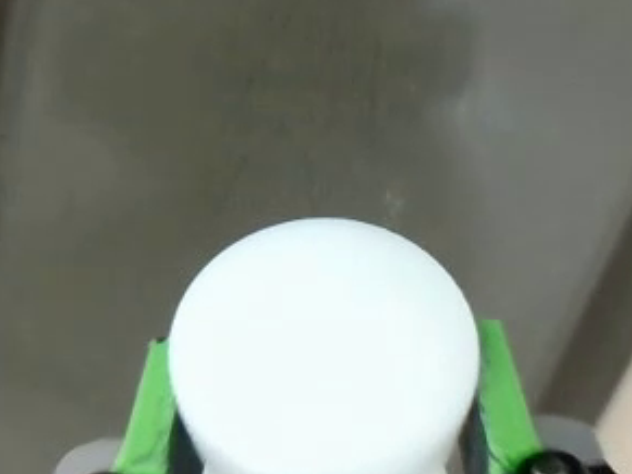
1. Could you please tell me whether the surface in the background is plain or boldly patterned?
Plain, with faint smudges
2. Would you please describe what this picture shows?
A smooth, rounded white object sits between the green fingers of a gripper, above a dull grey-brown surface.
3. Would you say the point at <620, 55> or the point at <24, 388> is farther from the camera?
the point at <24, 388>
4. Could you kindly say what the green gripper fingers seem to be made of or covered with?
Possibly plastic or tape
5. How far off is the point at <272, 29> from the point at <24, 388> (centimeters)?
19.2 cm
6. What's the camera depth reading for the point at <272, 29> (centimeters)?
27.2 cm
